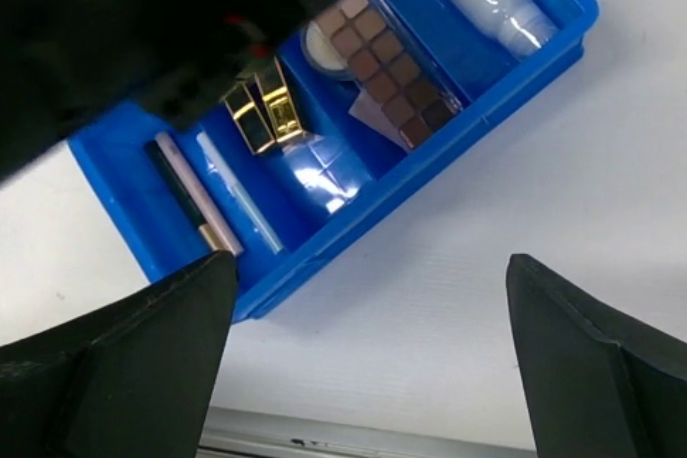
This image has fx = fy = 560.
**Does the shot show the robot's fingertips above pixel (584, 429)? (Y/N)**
Y

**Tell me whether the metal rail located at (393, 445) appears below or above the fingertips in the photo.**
below

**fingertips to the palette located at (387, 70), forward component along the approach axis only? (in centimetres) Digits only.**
25

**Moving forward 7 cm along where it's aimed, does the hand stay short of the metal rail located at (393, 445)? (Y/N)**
N

